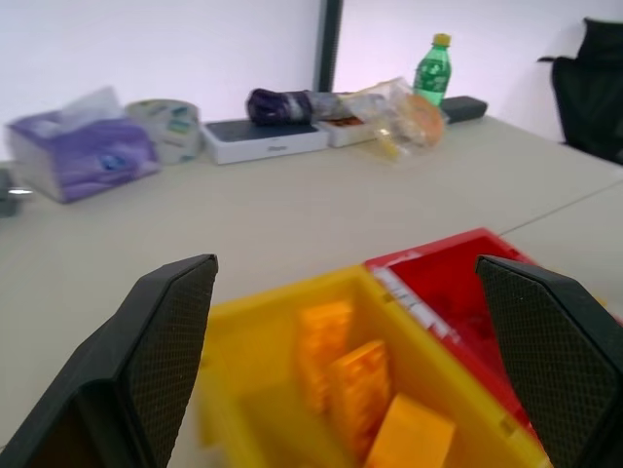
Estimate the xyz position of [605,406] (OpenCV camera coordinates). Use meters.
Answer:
(0.046, 0.027, 0.060)

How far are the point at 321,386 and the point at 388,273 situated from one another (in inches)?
3.13

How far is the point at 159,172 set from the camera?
492 mm

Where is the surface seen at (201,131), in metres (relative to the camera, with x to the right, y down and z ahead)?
(-0.158, -0.147, 0.550)

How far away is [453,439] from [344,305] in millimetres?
90

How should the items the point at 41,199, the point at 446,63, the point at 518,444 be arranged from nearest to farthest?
the point at 518,444, the point at 41,199, the point at 446,63

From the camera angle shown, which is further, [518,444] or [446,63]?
[446,63]

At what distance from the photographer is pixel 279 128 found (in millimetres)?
586

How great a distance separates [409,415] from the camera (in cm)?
19.0

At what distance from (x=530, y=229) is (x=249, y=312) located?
0.39m

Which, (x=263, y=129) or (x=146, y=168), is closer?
(x=146, y=168)

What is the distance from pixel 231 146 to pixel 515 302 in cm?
48.3

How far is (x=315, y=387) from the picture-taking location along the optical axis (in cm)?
22.5

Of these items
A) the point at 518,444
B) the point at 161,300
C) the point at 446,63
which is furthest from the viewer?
the point at 446,63

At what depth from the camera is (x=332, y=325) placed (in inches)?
8.94

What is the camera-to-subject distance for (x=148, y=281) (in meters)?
0.08

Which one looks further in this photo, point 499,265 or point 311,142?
point 311,142

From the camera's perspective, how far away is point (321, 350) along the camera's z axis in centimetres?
23.2

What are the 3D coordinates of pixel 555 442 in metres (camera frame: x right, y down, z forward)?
(0.045, 0.038, 0.070)

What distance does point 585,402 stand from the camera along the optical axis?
0.207ft

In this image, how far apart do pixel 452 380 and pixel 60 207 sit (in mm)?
414

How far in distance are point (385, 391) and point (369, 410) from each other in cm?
1.5

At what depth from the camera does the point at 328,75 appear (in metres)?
0.97
